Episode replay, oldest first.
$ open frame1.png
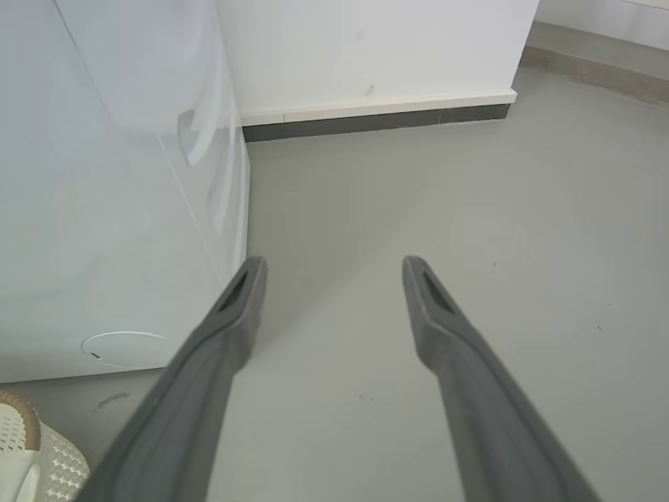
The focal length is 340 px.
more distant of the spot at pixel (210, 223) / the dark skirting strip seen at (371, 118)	dark skirting strip seen at (371, 118)
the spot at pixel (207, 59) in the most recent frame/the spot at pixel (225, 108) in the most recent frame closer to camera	spot at pixel (207, 59) in the most recent frame
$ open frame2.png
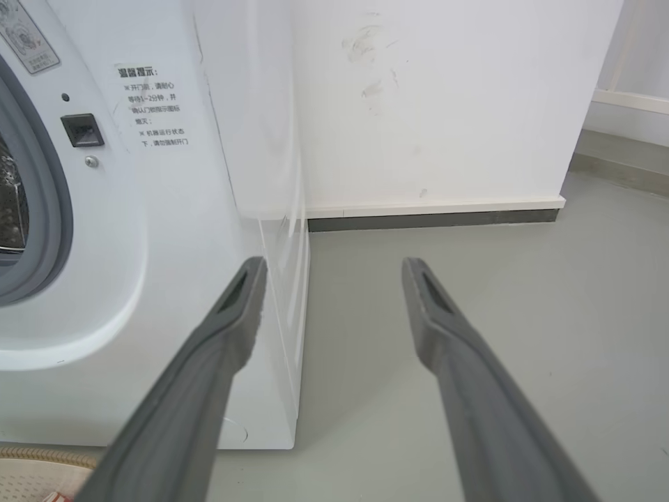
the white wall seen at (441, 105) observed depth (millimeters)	789
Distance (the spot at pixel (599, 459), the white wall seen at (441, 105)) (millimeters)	721
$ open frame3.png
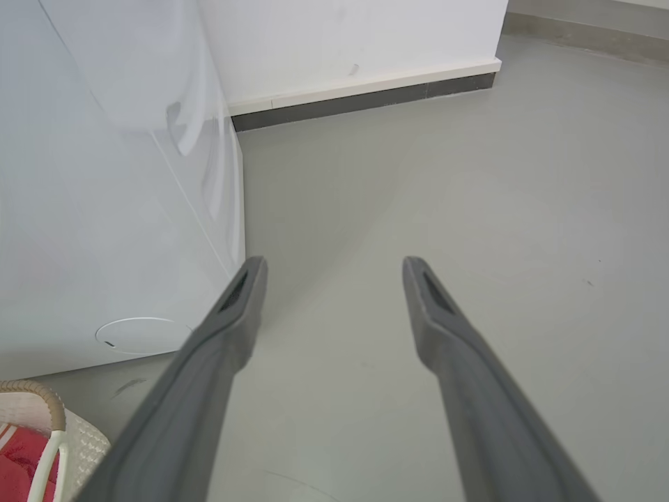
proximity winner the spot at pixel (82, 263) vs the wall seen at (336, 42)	spot at pixel (82, 263)
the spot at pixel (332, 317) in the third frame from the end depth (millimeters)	556
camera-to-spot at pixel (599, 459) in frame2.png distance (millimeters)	487
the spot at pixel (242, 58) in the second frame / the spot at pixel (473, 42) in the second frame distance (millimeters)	636
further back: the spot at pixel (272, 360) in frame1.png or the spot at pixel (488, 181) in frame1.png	spot at pixel (488, 181) in frame1.png
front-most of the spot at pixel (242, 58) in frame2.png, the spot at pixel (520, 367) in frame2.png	spot at pixel (242, 58) in frame2.png
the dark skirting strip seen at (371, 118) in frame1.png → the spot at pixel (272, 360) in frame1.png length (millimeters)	655
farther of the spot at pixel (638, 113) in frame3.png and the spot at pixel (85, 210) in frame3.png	spot at pixel (638, 113) in frame3.png
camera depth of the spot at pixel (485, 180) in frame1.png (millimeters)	766
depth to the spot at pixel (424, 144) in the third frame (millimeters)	805
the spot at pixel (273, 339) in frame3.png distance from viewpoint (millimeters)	535
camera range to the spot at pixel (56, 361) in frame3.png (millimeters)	452
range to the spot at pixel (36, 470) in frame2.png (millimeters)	390
